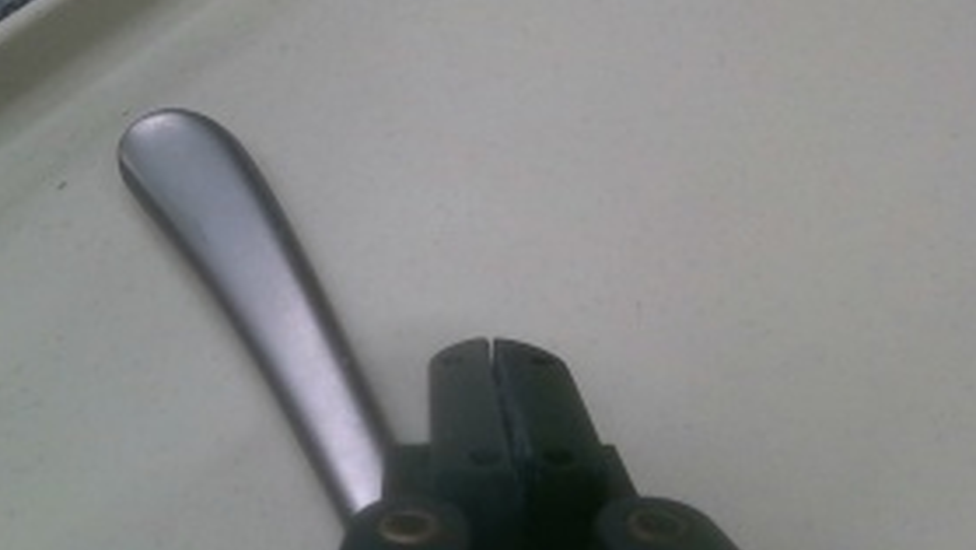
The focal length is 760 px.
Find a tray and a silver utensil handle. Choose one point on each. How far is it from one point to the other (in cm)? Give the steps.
Tray: at (753, 169), depth ≈ 13.2 cm
Silver utensil handle: at (190, 173), depth ≈ 12.1 cm
Gap across the image ≈ 9.5 cm
Depth gap = 13.2 - 12.1 = 1.1 cm
Total distance = sqrt(gap across the image^2 + depth gap^2) = sqrt(9.5^2 + 1.1^2) = 9.6 cm
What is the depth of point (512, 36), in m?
0.14
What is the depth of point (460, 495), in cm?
7.5
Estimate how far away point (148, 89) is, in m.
0.13
